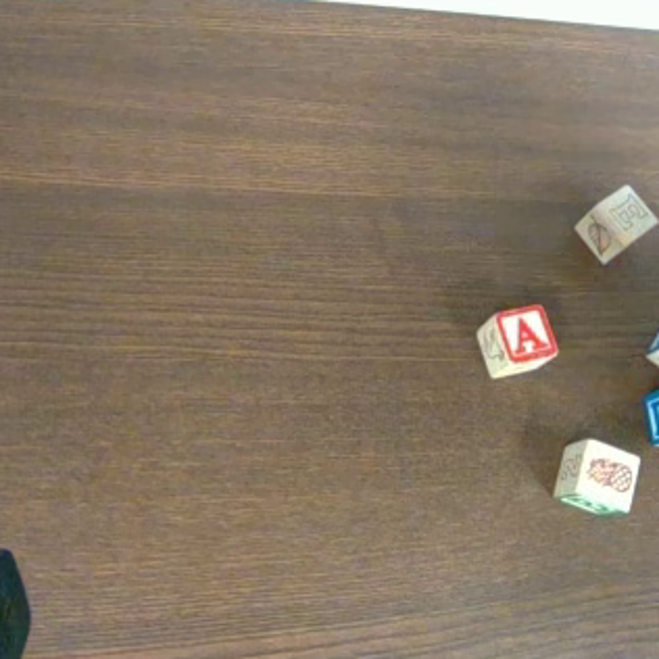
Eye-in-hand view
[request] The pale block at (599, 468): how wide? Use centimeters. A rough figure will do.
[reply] 4 centimeters
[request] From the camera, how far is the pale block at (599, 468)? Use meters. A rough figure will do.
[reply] 0.35 meters
